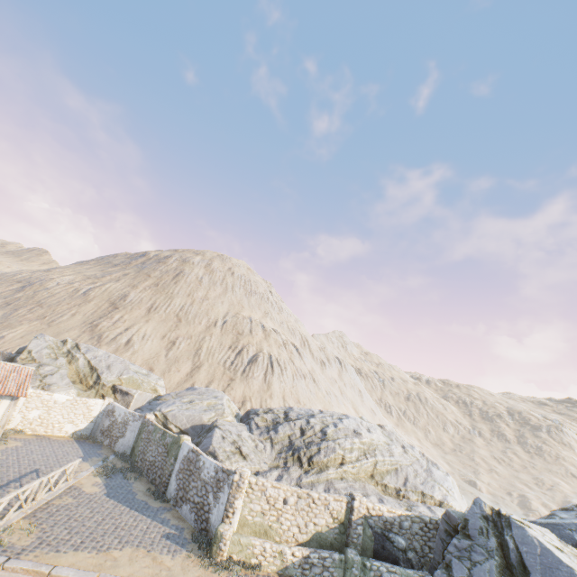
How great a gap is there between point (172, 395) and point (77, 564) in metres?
20.5

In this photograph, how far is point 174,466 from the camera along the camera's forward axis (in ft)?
56.7

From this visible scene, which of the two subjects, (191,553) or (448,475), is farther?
(448,475)

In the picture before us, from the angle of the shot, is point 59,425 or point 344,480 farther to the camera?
point 59,425

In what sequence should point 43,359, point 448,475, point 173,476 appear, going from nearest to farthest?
point 173,476
point 448,475
point 43,359

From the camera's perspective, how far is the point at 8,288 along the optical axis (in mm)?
63062

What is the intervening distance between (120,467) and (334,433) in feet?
50.2

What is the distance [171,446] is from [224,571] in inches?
333

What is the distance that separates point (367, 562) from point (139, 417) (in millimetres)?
18498

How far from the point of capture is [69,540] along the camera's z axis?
438 inches

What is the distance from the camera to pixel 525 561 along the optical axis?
33.1 ft

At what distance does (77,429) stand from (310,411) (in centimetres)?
2007

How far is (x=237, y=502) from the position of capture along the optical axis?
43.8 feet

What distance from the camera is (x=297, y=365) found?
208ft

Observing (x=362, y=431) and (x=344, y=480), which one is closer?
(x=344, y=480)

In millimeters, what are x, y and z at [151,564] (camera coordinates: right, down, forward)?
(-5167, 10454, 10914)

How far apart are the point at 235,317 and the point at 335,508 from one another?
58348mm

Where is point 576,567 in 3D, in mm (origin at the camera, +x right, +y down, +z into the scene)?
(9649, 9347, 9664)

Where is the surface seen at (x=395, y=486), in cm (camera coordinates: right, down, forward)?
(725, 1343, 1958)

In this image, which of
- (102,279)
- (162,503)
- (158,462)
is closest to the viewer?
(162,503)

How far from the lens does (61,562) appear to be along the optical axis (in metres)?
9.94

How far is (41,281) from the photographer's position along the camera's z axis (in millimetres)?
65250

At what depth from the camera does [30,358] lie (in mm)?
27812
